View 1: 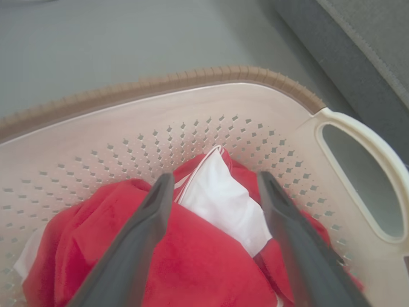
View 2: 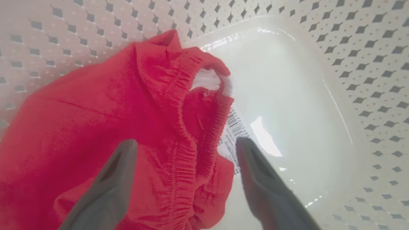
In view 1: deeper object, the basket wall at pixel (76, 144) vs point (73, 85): Point (73, 85)
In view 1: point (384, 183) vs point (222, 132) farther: Point (384, 183)
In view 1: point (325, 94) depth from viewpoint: 33.9cm
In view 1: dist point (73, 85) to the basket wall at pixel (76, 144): 18.8cm
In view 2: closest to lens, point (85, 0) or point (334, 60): Point (85, 0)
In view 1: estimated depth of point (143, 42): 35.5cm
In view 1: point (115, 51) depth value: 33.9cm
